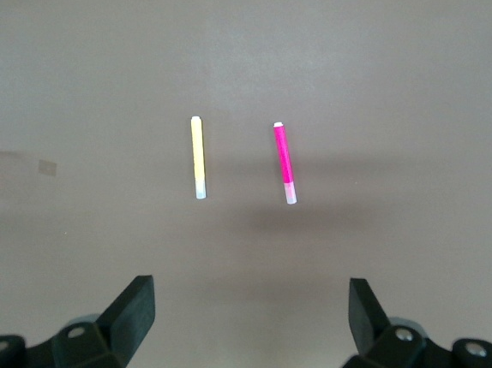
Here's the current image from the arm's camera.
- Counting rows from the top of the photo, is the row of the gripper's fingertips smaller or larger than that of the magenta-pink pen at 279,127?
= larger
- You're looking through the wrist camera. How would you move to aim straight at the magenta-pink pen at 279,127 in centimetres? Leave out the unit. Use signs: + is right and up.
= (1.8, 7.4)
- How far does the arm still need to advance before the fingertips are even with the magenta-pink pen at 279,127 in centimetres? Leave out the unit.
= 36.9
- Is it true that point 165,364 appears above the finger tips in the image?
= no
